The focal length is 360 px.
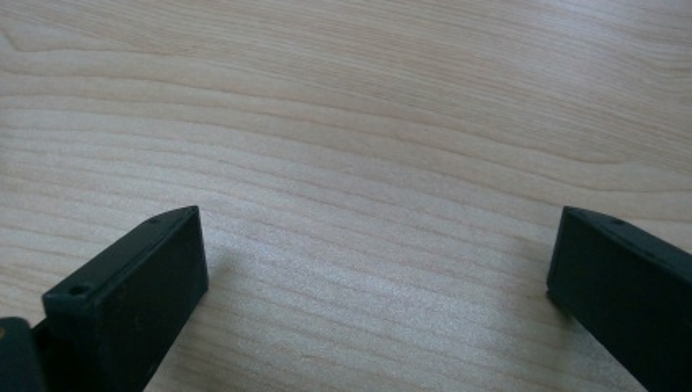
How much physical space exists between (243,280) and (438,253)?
0.06m

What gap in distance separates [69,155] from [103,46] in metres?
0.05

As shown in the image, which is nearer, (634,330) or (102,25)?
(634,330)

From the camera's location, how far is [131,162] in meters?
0.12

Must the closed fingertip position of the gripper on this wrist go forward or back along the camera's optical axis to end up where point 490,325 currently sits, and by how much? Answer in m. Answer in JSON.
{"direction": "back", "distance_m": 0.020}

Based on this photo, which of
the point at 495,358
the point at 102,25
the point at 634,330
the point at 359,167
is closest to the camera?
the point at 634,330

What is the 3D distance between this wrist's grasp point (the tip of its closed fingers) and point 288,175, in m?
0.03

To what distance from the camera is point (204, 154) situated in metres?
0.12

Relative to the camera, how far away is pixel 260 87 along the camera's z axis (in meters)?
0.13

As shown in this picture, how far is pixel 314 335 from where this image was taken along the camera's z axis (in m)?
0.09

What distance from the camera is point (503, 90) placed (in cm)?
12.8

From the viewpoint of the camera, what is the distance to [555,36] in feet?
0.46

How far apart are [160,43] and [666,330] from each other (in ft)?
0.56

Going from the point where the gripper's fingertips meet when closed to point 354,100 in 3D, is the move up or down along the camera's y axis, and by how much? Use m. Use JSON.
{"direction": "up", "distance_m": 0.040}

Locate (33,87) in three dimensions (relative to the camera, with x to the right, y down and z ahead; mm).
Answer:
(-114, -40, 129)

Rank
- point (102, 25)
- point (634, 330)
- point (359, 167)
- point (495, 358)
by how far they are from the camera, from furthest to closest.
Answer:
1. point (102, 25)
2. point (359, 167)
3. point (495, 358)
4. point (634, 330)

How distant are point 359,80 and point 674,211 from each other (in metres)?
0.11

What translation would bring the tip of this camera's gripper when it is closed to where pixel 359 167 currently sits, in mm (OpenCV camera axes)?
(-4, -16, 1)

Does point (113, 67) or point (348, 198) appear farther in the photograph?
point (113, 67)

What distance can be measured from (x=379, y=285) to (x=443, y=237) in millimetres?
24

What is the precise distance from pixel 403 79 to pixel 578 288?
0.288 ft

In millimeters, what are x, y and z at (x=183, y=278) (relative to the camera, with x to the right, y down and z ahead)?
(-34, 17, 73)

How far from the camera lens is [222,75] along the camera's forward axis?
5.16 inches

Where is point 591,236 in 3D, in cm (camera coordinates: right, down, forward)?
(5.1, 0.8, 7.3)

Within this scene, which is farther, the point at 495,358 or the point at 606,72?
the point at 606,72

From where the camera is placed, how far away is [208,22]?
14.4 cm

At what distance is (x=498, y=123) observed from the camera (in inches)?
4.79
